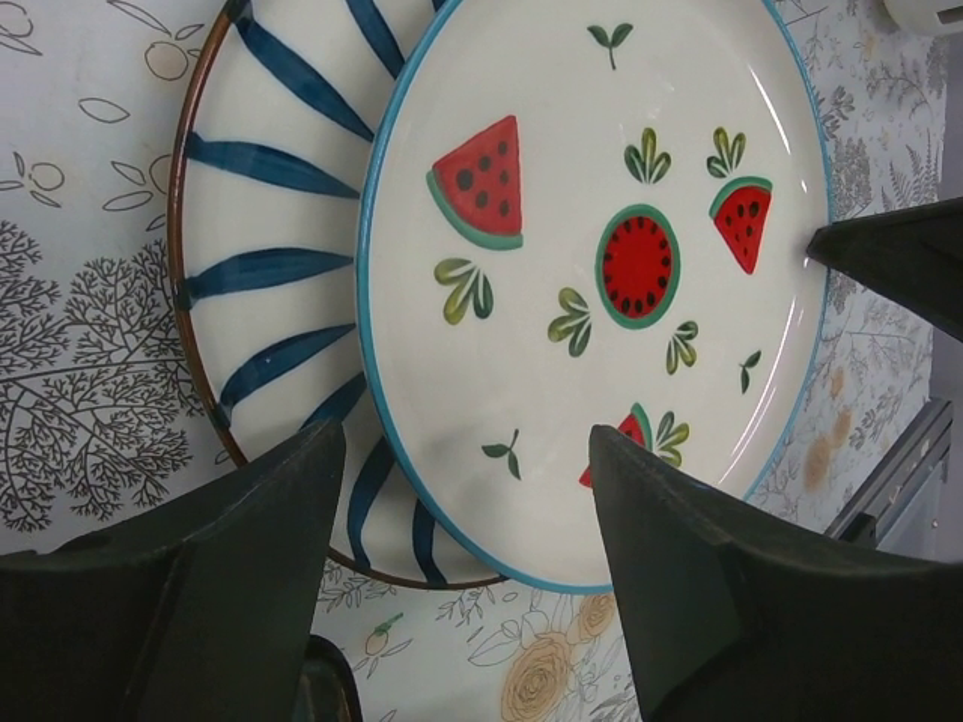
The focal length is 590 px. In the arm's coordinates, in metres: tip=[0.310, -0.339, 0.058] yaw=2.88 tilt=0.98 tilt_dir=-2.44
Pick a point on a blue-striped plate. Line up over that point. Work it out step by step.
Blue-striped plate: at (273, 271)
Going straight down, the gripper lands at: (429, 427)
Gap right in the image ≈ -0.040 m
Gap up in the image ≈ 0.042 m
Image right, in the arm's axes = (cos(yaw), sin(yaw)) = (cos(2.88), sin(2.88)) = (-0.966, 0.259)
Image up, in the arm's axes = (-sin(yaw), cos(yaw)) = (-0.259, -0.966)
Move = gap right · image right + gap up · image up = -0.040 · (-0.966, 0.259) + 0.042 · (-0.259, -0.966) = (0.028, -0.051) m
New position = tip + move = (0.310, -0.339) + (0.028, -0.051) = (0.338, -0.390) m
Distance to move = √(0.028² + (-0.051)²) = 0.058 m
Lined up to begin with (within 0.02 m)? 0.058 ≥ 0.02, so no
